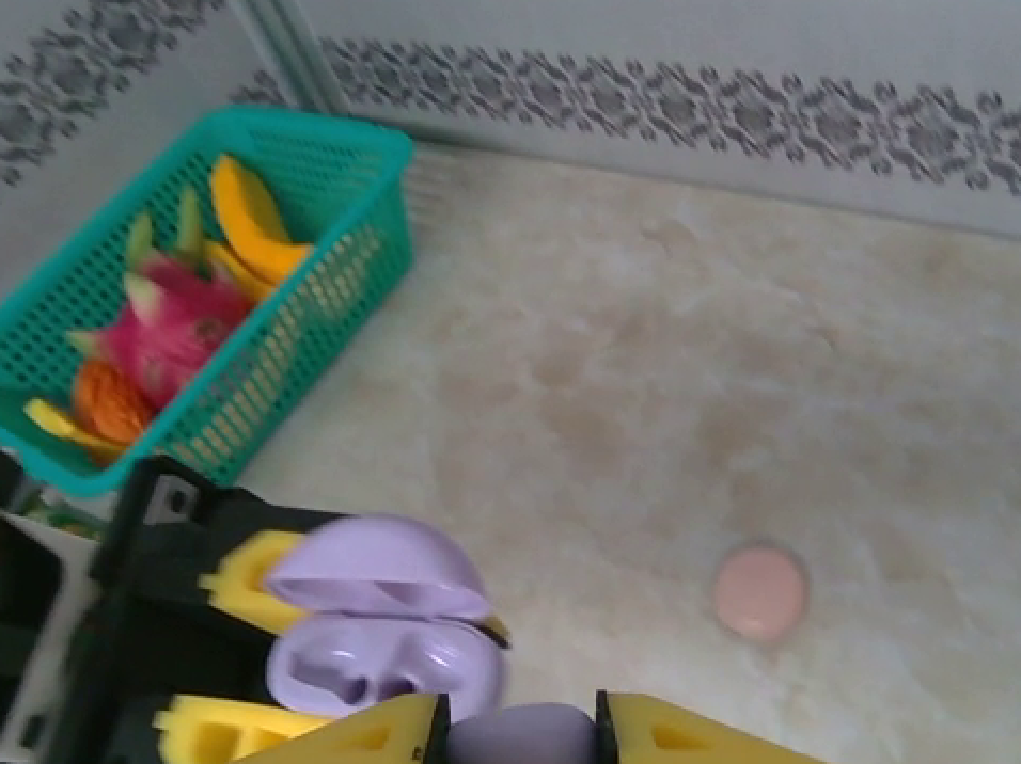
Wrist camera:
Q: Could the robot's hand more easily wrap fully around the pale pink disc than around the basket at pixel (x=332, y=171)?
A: Yes.
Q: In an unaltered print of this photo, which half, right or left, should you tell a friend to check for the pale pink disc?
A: Right.
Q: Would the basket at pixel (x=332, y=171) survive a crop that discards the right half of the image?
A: Yes.
